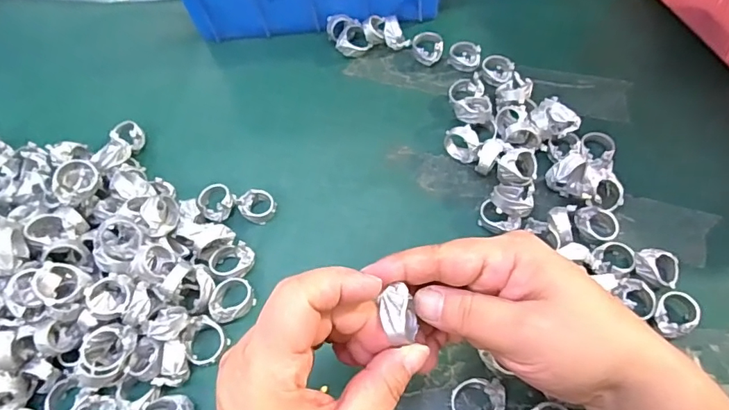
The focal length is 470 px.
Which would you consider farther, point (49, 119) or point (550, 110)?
point (49, 119)

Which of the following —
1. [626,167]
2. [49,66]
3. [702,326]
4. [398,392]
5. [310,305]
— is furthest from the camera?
[49,66]

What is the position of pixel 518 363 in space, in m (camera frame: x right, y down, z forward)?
(0.067, 0.069, 0.202)

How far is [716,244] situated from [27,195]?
1.547ft

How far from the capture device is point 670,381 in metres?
0.196

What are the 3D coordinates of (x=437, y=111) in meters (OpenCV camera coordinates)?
(0.059, -0.076, 0.384)

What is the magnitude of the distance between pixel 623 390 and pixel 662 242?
147mm

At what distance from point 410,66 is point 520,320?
0.894 feet

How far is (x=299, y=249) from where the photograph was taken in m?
0.336

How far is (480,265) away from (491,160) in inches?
5.39

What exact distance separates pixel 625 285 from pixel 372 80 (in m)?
0.252

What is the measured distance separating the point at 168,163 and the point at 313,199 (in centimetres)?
12.5

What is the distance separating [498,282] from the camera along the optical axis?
21.4cm

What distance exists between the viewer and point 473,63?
0.392m

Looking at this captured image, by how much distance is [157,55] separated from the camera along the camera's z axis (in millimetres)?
456

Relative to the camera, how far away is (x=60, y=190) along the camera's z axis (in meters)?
0.331

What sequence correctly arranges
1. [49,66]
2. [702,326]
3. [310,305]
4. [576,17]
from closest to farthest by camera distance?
1. [310,305]
2. [702,326]
3. [576,17]
4. [49,66]

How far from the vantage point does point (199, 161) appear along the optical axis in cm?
38.6

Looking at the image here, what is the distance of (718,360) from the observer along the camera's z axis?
0.893 ft

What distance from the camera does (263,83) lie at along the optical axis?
422 mm

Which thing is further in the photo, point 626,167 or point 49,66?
point 49,66

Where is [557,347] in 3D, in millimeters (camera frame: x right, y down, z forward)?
(81, 60, 193)

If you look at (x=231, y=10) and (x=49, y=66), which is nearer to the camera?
(x=231, y=10)
